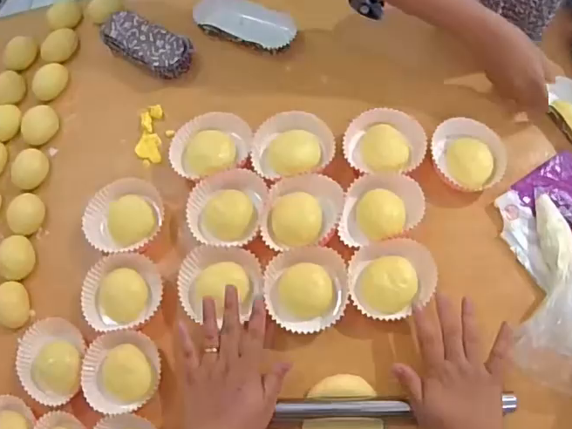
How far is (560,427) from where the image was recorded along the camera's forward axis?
1.679ft

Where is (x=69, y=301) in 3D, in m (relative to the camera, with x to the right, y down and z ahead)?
(-0.260, 0.097, 0.598)

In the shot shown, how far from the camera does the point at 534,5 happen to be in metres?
0.600

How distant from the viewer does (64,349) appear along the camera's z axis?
54.5 centimetres

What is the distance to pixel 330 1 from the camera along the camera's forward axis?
71.6 centimetres

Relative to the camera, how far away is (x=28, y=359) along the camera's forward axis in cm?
54.7

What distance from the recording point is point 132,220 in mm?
609

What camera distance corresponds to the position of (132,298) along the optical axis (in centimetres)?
57.7

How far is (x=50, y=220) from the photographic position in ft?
2.100

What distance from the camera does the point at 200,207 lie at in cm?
60.1
